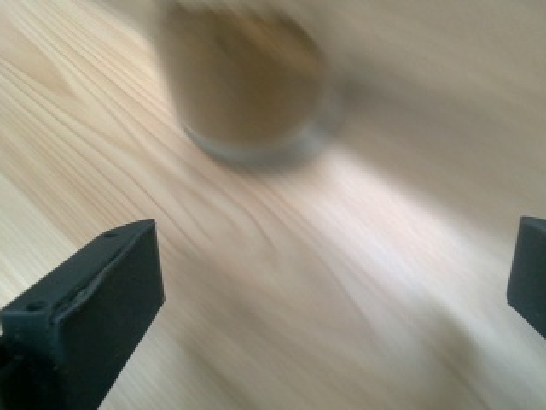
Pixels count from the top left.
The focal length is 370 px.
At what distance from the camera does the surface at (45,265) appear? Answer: 11.7 cm
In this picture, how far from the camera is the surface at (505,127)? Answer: 14.4 cm
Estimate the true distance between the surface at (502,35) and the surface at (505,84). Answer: 4.0 cm
